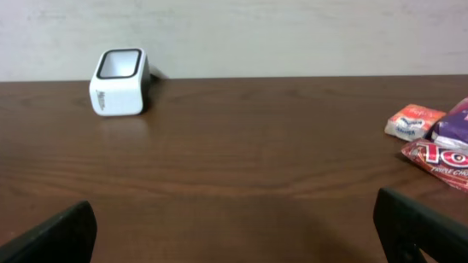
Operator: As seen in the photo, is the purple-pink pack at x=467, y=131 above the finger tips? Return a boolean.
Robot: True.
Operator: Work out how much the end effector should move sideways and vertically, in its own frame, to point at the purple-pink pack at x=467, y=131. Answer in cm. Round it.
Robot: The gripper should go 29 cm right and 8 cm down.
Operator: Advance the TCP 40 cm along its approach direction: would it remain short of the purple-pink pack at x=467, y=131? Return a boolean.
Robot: False
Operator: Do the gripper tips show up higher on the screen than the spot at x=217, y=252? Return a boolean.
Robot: True.
